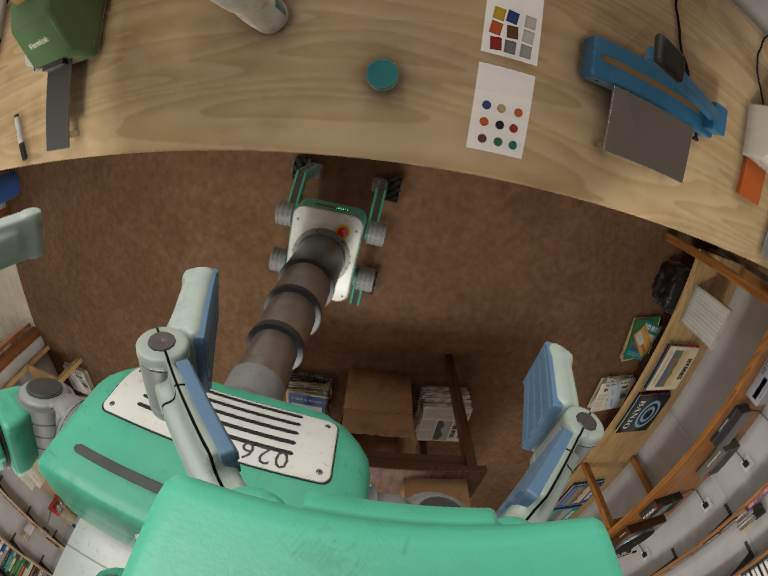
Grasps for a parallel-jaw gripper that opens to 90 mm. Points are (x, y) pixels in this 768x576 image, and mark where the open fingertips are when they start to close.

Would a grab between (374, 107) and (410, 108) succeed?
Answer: No

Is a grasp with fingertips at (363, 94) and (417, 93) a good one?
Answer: No

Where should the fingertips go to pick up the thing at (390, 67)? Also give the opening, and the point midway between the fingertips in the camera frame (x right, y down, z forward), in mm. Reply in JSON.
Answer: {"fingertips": [[360, 79], [404, 74]], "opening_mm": 68, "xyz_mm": [-2, -330, 464]}

